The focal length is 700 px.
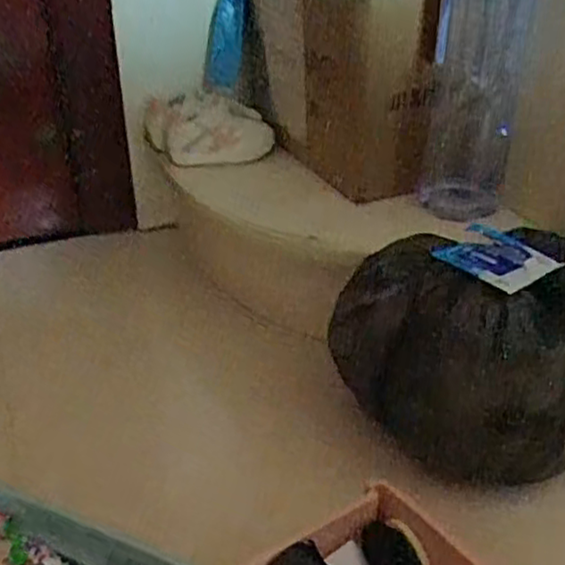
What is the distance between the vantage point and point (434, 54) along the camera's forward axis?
76.3 cm

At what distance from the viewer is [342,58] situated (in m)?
0.795

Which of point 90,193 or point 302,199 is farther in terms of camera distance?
point 90,193

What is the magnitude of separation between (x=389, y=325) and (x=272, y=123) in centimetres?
43.8

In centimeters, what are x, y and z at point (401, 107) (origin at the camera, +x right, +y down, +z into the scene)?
(12.8, -18.8, 75.2)

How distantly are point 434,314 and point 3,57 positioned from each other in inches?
28.07

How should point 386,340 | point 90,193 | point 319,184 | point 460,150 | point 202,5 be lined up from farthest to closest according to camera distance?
point 90,193 → point 202,5 → point 319,184 → point 460,150 → point 386,340

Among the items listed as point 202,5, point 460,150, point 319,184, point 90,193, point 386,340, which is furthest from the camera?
point 90,193

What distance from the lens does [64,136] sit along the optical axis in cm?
100.4

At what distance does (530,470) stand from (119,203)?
2.283ft

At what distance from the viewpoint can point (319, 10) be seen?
2.532 feet

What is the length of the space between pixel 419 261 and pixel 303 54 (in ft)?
1.167

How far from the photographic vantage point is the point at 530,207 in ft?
2.766

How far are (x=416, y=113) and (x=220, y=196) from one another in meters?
0.256

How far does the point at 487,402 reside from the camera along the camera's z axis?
1.903 ft

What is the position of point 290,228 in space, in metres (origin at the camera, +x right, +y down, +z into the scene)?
(0.009, -0.061, 0.794)

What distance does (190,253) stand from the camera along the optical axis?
0.891m

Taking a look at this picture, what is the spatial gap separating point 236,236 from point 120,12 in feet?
1.136

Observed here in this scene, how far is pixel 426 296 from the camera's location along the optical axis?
59.1cm

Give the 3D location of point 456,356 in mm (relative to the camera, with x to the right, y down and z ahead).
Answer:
(144, 61, 577)

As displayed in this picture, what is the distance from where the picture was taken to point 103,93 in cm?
96.2

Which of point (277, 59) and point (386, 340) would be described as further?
point (277, 59)

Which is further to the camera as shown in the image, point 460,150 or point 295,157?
point 295,157
